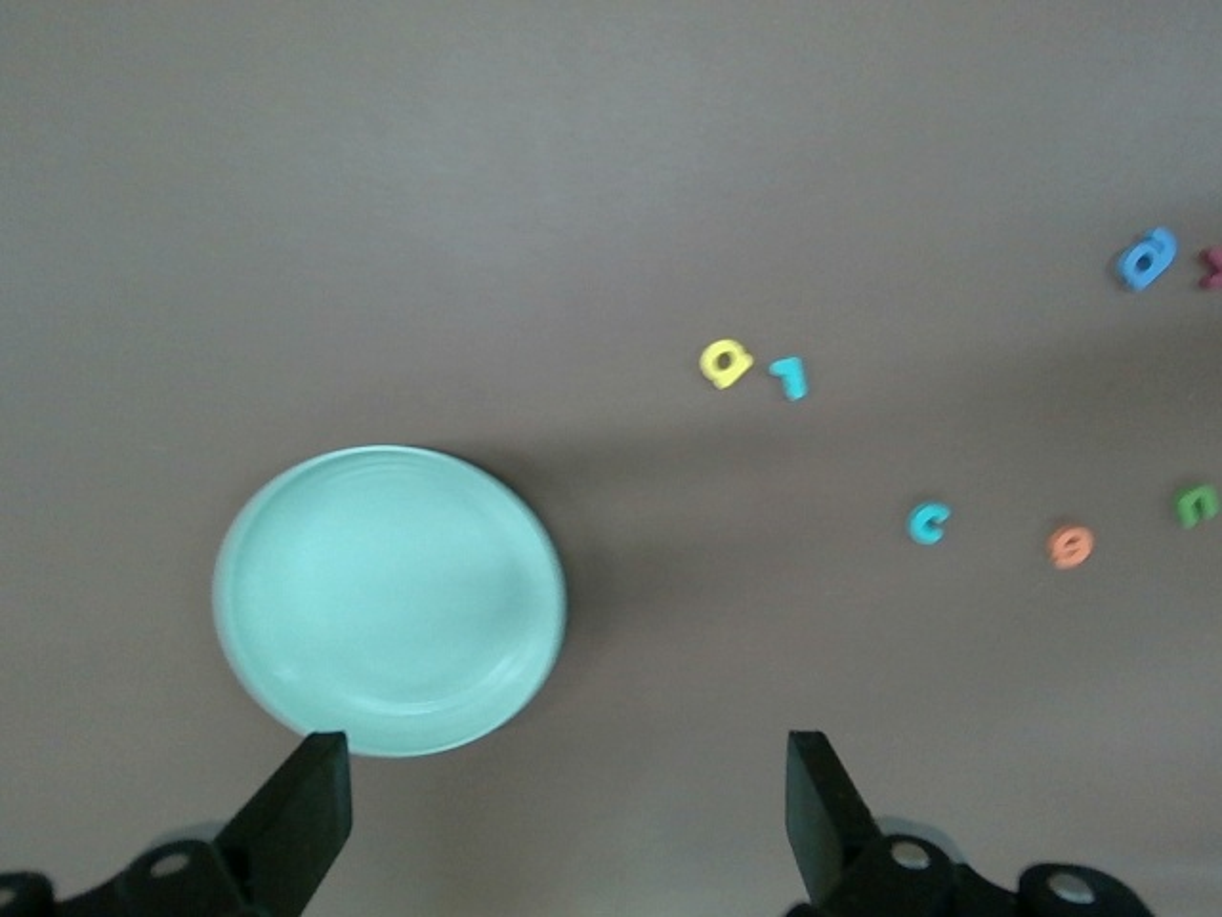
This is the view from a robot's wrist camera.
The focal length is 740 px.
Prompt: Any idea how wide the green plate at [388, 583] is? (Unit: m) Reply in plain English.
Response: The span of the green plate at [388, 583] from edge to edge is 0.201 m.

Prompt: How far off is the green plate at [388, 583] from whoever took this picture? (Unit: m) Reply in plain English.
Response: The green plate at [388, 583] appears at a camera distance of 0.452 m.

